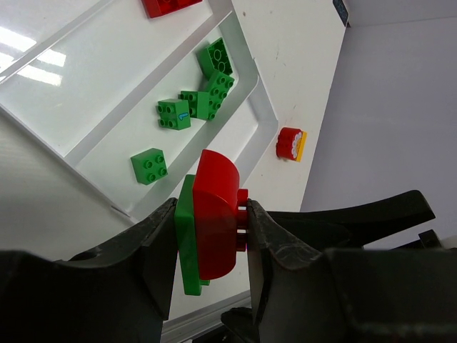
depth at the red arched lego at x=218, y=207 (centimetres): 12.0
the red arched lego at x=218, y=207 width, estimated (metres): 0.019
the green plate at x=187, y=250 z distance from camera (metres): 0.137
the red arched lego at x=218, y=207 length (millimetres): 67
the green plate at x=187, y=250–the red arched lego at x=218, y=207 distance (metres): 0.032
